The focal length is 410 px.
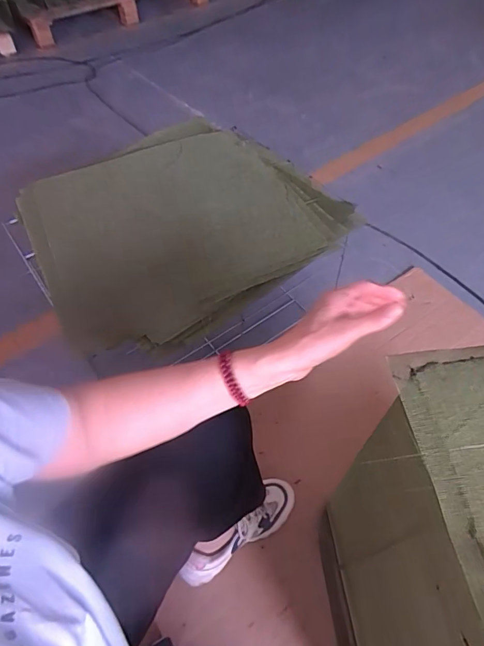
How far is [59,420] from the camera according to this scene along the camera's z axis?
1.164ft

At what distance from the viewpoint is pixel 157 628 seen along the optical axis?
2.301 ft

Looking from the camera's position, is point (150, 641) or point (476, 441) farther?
point (150, 641)

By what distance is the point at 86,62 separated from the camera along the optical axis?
203.6 centimetres

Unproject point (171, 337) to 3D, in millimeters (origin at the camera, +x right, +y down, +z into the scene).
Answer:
(-104, 21, 600)

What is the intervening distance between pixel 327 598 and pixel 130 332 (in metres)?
0.60

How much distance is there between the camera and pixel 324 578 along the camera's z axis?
761mm

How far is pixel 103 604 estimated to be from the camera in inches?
13.51

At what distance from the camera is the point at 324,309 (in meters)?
0.39

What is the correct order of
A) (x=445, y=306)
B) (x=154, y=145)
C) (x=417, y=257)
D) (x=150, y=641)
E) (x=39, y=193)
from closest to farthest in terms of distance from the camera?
(x=150, y=641), (x=39, y=193), (x=154, y=145), (x=445, y=306), (x=417, y=257)

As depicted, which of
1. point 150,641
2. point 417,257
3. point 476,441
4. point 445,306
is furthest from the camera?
point 417,257

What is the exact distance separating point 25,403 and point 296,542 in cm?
65.4

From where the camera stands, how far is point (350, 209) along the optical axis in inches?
30.43

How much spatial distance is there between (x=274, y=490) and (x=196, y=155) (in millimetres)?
707

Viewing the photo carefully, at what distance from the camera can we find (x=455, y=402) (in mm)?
362

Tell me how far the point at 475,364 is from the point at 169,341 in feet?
1.29

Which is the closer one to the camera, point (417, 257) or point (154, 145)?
point (154, 145)

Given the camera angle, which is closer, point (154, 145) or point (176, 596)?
point (176, 596)

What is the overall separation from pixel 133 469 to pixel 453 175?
151.6 cm

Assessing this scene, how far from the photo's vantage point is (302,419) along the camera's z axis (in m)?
0.94

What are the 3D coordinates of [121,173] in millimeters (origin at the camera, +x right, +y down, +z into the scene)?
(-247, -307, 831)

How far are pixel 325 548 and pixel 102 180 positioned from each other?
85.5 centimetres

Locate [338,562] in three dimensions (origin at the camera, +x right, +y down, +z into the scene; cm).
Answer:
(18.2, 45.0, 76.1)
